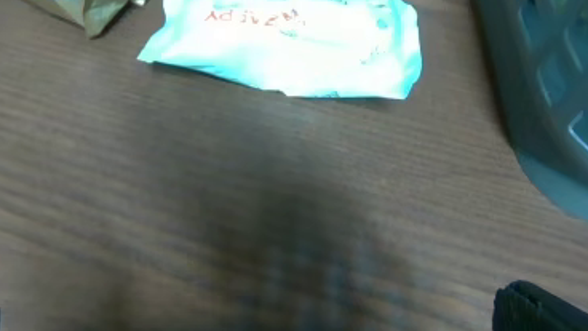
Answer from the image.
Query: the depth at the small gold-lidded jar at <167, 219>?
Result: Not in the image.
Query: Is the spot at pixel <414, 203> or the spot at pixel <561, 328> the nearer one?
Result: The spot at pixel <561, 328>.
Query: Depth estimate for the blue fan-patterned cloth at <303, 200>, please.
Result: Not in frame.
